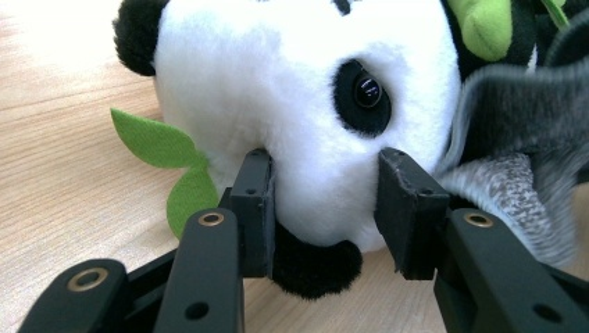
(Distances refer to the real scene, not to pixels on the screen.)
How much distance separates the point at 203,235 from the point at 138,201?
92mm

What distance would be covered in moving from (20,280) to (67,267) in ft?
0.05

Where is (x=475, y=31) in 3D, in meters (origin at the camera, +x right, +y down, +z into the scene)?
(0.066, -0.049, 0.107)

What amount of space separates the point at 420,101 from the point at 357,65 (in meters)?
0.03

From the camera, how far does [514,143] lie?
11.4 cm

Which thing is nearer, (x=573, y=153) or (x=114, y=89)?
(x=573, y=153)

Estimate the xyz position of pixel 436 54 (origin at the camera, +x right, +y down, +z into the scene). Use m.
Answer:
(0.053, -0.041, 0.110)

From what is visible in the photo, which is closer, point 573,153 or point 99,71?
point 573,153

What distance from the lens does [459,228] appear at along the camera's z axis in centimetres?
6.4

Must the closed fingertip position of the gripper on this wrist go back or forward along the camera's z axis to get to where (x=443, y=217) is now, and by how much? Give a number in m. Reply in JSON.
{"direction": "back", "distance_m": 0.040}

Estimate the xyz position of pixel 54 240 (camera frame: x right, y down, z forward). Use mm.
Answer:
(-98, 31, 122)

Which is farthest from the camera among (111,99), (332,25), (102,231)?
(111,99)

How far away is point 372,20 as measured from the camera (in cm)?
10.4

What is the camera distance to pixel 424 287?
16.7 centimetres

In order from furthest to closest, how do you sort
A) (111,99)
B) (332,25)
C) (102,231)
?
(111,99)
(102,231)
(332,25)

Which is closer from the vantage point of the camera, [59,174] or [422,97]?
[422,97]

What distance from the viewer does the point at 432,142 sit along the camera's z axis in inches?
4.61

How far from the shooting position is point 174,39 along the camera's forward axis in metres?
0.11

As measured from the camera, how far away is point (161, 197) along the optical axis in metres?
0.14

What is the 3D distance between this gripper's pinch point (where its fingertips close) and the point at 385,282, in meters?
0.08

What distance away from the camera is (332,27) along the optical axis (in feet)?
0.34

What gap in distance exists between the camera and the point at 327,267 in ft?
0.37

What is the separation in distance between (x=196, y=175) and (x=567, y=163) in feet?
0.48

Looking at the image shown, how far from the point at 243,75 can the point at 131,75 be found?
0.337 feet

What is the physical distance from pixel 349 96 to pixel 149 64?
82 millimetres

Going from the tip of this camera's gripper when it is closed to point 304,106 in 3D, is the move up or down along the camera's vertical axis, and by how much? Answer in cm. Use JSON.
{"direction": "up", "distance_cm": 2.8}

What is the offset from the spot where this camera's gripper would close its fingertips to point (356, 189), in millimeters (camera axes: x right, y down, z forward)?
(10, 1, -13)
